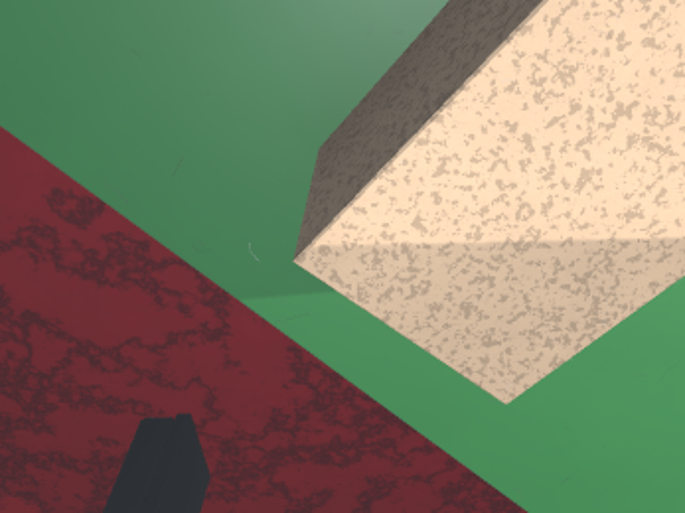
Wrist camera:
Based on this photo, what's the distance between pixel (139, 259) and the box @ (593, 133)?
Estimated: 97.8 centimetres.
Based on this photo, what's the distance between pixel (462, 75) and pixel (97, 425)?
Estimated: 128.2 centimetres.
Based on this photo, what's the distance between pixel (58, 50) and pixel (235, 474)?
Estimated: 122.7 centimetres.
Based on this photo, what's the distance between pixel (229, 283) and pixel (107, 212)?
Estimated: 78.2 centimetres.
